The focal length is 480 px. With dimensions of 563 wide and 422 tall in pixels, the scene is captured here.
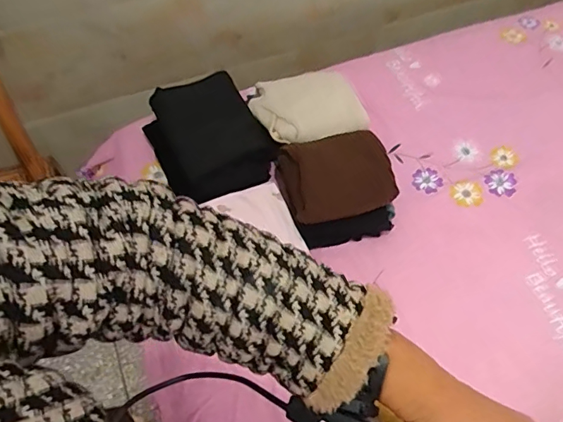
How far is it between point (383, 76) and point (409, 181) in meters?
0.283

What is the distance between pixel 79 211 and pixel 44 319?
2.42 inches

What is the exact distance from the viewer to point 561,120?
3.455 feet

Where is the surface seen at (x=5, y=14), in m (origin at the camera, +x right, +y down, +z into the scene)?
(-0.597, -0.426, 1.061)

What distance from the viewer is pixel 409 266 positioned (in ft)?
2.972

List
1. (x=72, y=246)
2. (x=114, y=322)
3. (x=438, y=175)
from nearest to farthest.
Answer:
1. (x=72, y=246)
2. (x=114, y=322)
3. (x=438, y=175)

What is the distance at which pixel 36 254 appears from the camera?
0.246 m

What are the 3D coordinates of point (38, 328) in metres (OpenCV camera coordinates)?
(-0.124, 0.060, 0.250)

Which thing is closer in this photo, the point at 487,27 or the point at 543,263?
the point at 543,263

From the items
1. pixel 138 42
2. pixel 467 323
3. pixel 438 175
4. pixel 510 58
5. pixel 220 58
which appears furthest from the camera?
pixel 220 58

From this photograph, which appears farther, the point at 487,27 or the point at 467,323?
the point at 487,27

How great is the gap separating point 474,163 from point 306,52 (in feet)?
2.469

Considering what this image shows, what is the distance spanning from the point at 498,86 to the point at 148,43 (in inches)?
35.09

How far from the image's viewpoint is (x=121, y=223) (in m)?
0.287

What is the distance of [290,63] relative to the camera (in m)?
1.571

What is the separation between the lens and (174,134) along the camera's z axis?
3.392ft

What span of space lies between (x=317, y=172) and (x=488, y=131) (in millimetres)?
436

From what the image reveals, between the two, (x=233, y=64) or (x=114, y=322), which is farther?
(x=233, y=64)

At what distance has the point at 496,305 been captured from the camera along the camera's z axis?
2.863 ft

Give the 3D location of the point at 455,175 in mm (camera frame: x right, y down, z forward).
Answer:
(374, -77, 1007)

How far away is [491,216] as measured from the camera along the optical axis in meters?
0.958

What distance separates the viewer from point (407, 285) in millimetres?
891

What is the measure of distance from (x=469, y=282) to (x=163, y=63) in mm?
997
